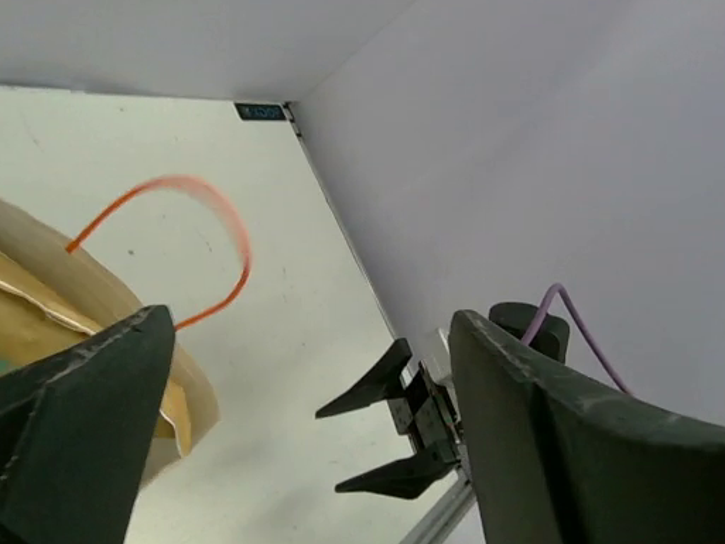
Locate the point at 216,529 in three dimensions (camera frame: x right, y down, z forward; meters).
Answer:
(-0.154, 0.272, 0.581)

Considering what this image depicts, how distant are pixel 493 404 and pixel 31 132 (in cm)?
65.7

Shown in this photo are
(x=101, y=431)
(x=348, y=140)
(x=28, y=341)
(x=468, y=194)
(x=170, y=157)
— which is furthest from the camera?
(x=348, y=140)

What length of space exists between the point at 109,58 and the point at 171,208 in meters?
0.19

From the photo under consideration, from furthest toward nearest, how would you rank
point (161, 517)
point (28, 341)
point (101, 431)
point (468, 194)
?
point (468, 194)
point (161, 517)
point (28, 341)
point (101, 431)

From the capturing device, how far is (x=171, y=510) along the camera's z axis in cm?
55.5

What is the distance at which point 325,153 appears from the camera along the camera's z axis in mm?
996

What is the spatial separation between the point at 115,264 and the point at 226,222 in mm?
186

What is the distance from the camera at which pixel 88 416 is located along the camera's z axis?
9.9 centimetres

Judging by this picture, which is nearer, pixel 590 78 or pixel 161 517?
pixel 161 517

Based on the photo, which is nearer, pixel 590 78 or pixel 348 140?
pixel 590 78

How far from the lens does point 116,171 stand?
66.1 cm

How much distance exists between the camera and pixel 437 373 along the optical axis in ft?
1.56

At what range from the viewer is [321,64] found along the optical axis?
35.53 inches

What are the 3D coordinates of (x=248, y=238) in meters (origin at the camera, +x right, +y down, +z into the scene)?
(-0.163, -0.048, 0.778)

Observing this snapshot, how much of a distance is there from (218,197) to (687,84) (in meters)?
0.61

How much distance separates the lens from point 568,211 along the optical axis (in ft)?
2.58

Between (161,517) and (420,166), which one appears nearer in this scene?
(161,517)

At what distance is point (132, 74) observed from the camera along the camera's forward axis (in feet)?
2.27

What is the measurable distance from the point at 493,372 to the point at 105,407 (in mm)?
77

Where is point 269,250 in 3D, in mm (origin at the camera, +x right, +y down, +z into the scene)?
(-136, -31, 798)

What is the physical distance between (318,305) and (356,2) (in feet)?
1.45

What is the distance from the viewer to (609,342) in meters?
0.80
